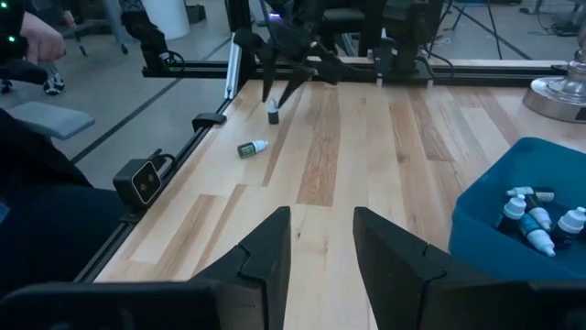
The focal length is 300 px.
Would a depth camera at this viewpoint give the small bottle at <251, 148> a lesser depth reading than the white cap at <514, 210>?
No.
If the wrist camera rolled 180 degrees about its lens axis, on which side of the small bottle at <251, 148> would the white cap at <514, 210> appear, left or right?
Left.
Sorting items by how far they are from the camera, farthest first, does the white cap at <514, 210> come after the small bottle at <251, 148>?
Yes.
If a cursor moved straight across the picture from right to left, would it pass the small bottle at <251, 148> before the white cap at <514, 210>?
No.
